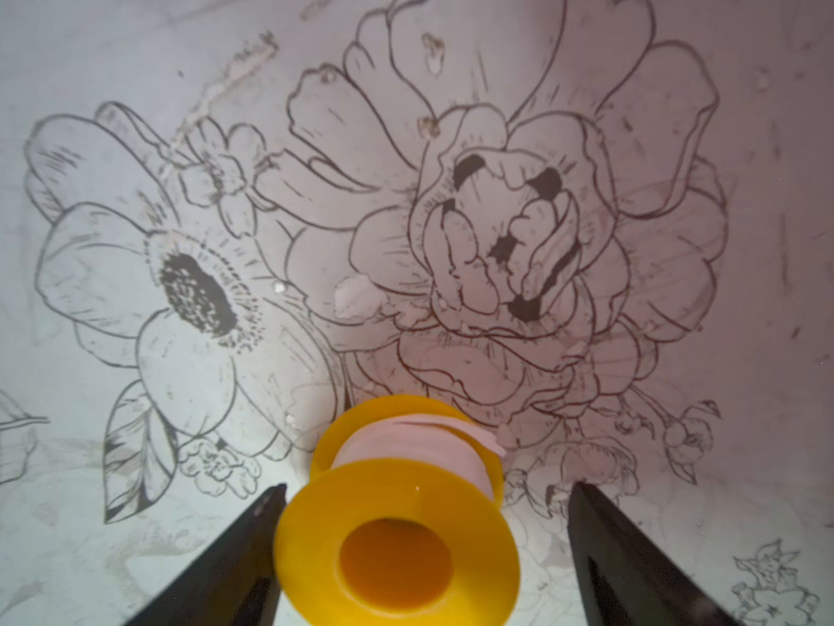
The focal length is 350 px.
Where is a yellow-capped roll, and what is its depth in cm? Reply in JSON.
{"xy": [426, 577], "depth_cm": 8.9}
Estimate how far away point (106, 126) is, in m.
0.08
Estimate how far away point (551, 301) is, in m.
0.09
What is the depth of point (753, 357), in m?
0.09
